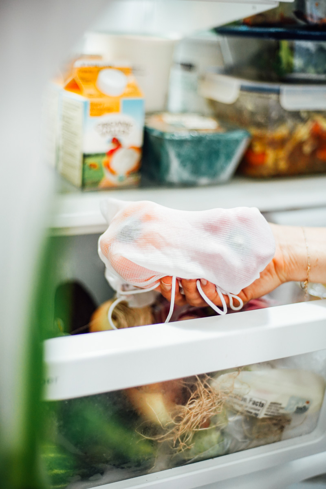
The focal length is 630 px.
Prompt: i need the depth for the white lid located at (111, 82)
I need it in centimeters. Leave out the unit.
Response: 75.9

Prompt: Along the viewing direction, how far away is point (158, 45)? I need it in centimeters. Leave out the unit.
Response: 91.4

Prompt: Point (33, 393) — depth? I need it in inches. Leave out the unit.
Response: 15.4

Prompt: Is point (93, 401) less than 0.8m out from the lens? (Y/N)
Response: Y

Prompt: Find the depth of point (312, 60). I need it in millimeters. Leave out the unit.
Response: 847

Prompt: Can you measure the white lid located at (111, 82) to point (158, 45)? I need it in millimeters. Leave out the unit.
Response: 189

